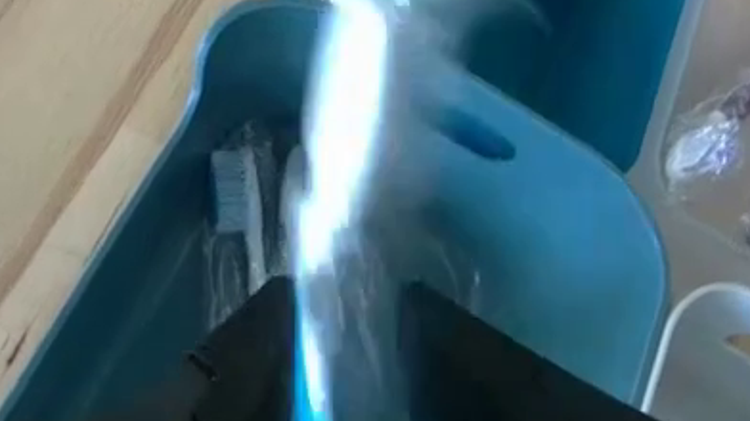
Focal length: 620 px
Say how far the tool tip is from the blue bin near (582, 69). approx. 19.9 cm
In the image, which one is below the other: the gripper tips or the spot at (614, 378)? the spot at (614, 378)
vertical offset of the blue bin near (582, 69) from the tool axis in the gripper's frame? up 2.3 cm
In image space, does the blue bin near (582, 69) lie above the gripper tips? yes
